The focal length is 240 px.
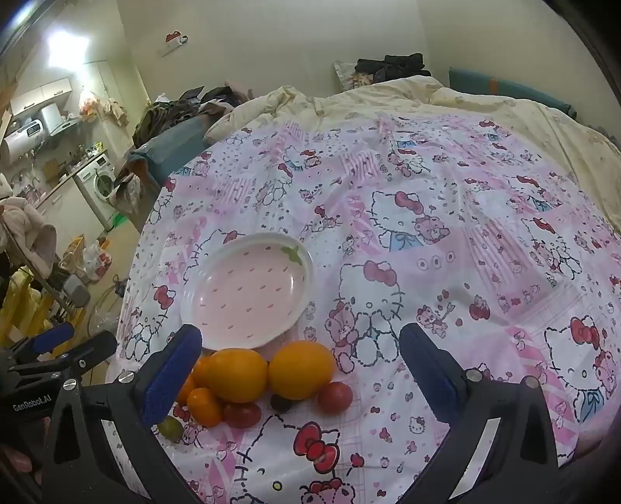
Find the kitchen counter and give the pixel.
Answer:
[75, 171]

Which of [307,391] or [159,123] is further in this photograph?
[159,123]

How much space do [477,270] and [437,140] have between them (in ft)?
1.226

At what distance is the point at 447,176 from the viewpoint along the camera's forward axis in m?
0.351

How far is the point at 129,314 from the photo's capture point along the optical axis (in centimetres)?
31.3

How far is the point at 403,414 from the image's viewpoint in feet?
0.537

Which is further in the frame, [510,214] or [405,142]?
[405,142]

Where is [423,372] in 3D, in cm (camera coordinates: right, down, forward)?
(4.6, 4.5, 7.9)

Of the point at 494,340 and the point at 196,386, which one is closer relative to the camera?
the point at 494,340

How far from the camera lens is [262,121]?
2.245 feet

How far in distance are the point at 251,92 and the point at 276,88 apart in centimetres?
17.5

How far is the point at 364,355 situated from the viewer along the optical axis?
0.219 meters

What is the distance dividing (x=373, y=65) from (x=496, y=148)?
0.892 metres

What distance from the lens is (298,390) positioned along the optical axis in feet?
0.615

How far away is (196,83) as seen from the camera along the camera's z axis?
3.245ft

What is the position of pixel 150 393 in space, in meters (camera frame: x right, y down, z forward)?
(-0.053, 0.046, 0.059)

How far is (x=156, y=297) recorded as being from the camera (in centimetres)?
31.4

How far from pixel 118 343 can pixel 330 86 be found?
1420 millimetres
